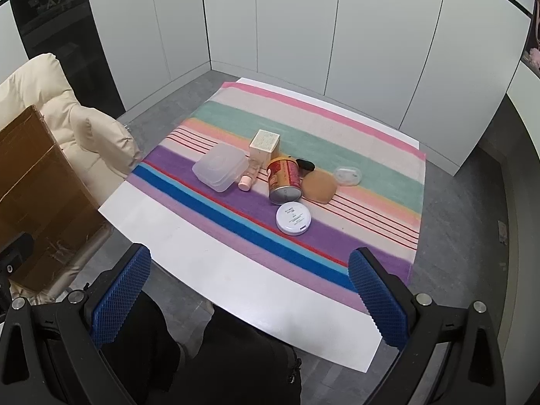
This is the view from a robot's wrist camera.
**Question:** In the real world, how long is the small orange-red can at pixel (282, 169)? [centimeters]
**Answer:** 7.5 centimeters end to end.

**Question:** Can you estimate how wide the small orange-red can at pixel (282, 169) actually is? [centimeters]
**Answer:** Looks like 5.2 centimeters.

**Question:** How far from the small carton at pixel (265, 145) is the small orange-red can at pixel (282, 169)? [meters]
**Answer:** ~0.064 meters

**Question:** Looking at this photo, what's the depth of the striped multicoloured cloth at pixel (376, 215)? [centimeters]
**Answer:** Estimated at 38.0 centimeters.

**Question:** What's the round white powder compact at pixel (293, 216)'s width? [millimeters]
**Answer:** About 57 millimeters.

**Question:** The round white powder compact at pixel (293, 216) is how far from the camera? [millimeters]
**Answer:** The depth is 370 millimeters.

